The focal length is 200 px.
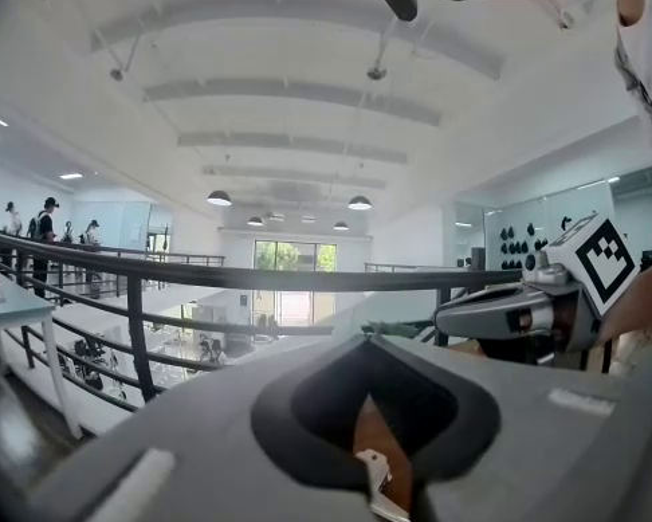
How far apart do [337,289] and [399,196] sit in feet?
14.864

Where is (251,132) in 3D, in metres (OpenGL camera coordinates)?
(-1.653, 2.614, -3.717)

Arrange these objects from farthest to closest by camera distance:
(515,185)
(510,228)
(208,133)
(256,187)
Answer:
(256,187), (208,133), (510,228), (515,185)

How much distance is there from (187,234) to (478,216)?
7.228 m

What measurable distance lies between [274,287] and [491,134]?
122.38 inches

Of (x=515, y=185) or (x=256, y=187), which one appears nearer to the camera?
(x=515, y=185)

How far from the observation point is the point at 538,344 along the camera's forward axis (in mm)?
119

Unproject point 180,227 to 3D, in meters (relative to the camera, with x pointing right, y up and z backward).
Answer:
(-3.810, 0.767, -4.846)

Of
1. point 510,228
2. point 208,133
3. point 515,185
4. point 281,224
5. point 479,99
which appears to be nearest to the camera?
point 479,99

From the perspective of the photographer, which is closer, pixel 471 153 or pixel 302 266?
pixel 471 153

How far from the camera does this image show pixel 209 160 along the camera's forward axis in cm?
449.0

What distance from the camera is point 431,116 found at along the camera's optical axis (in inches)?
106.68

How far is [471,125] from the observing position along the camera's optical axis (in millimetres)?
2136

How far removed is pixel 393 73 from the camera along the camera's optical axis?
6.518ft

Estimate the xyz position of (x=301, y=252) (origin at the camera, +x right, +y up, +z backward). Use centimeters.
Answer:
(-78.5, 24.7, -646.1)

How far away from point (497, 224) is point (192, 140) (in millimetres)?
7060

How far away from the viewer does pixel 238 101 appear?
9.288 ft

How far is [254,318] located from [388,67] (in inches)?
273.68

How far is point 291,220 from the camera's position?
6284 mm

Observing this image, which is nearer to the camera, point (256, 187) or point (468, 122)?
point (468, 122)

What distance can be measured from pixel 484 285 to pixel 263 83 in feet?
12.746

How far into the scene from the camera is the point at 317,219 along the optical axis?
6264mm

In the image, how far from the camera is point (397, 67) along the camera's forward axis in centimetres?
187.8
